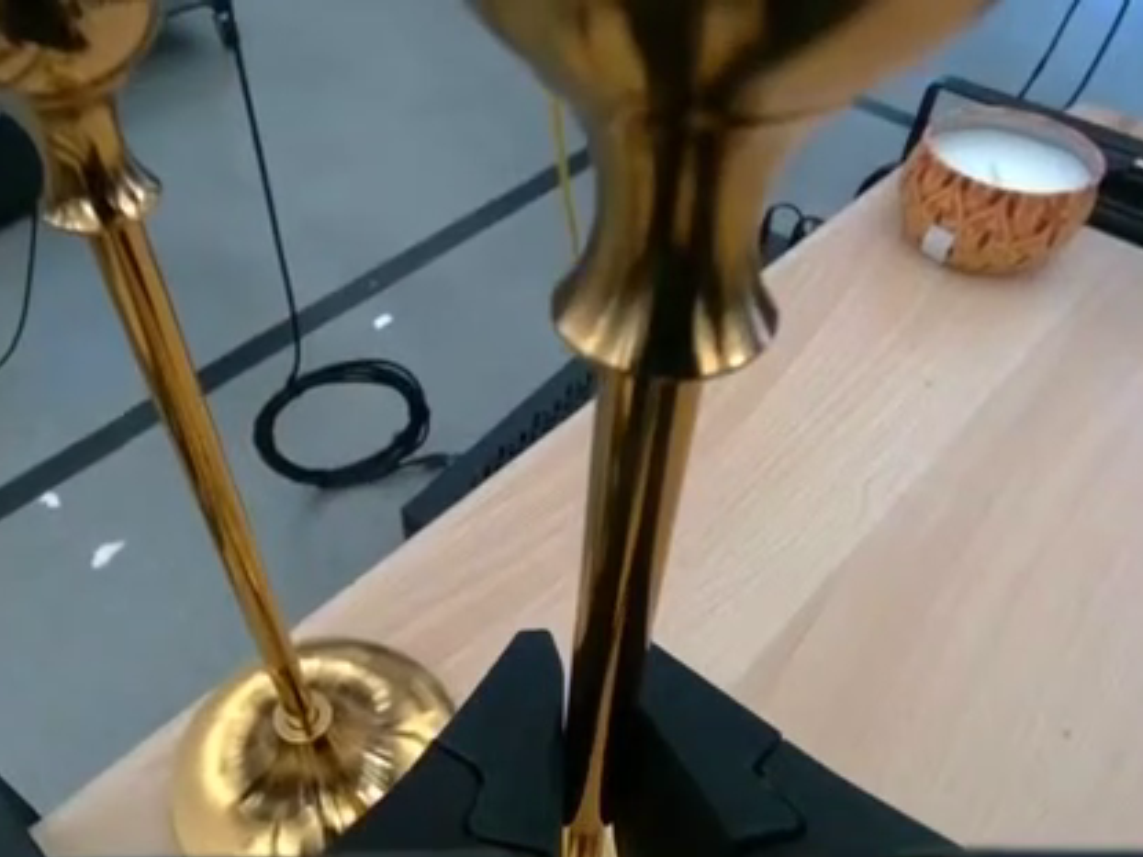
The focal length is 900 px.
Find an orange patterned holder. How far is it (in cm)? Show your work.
Position in the image: (1001, 180)
Endpoints: (909, 162), (1084, 221)
Apparent size = √((1084 - 909)² + (221 - 162)²) = 185 px
True size ≈ 6.0 cm
Depth = focal length × true size / apparent size = 900 × 6.0 / 185 = 29.2 cm
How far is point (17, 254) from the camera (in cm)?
200.5
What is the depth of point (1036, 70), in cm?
220.4
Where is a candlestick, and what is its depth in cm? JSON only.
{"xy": [315, 728], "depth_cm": 18.9}
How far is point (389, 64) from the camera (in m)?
2.565
